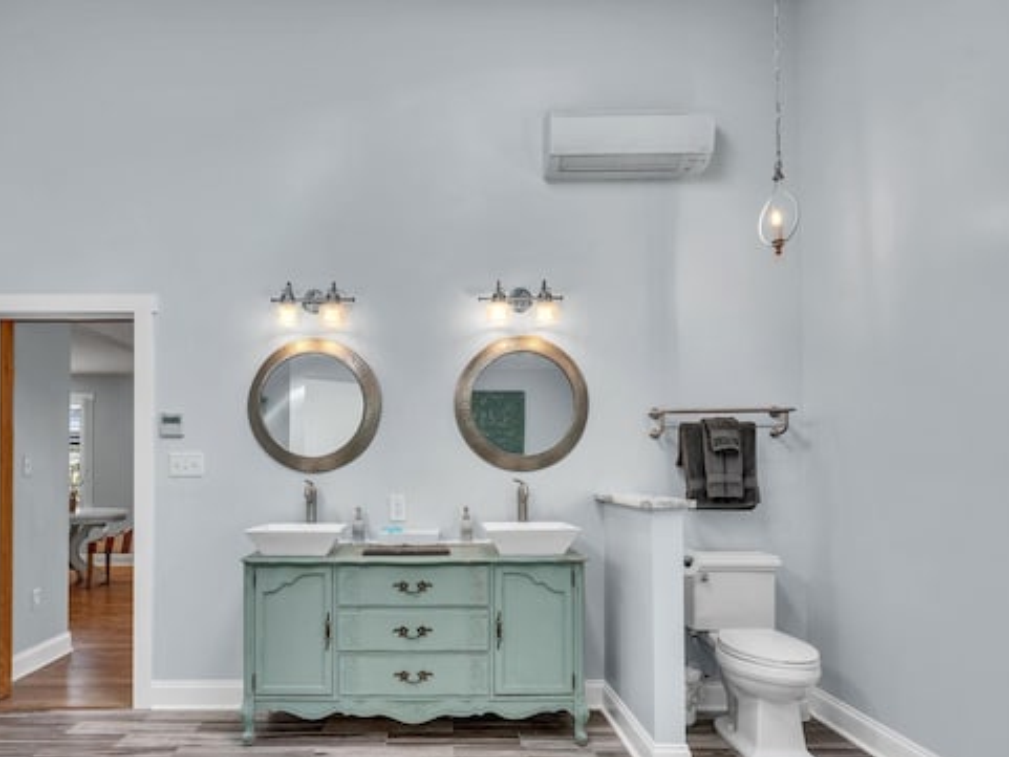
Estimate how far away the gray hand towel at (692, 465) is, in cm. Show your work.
Opposite edges: (692, 421), (698, 508)
Actual size ≈ 41.2 cm
Size in pixels = √((698 - 692)² + (508 - 421)²) = 87 px
Focal length ≈ 710 px
Depth = focal length · actual size / size in pixels = 710 · 41.2 / 87 = 336.2 cm
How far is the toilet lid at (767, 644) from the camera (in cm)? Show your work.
Opposite edges: (715, 642), (818, 650)
Actual size ≈ 40.3 cm
Size in pixels = √((818 - 715)² + (650 - 642)²) = 103 px
Depth = focal length · actual size / size in pixels = 710 · 40.3 / 103 = 277.8 cm
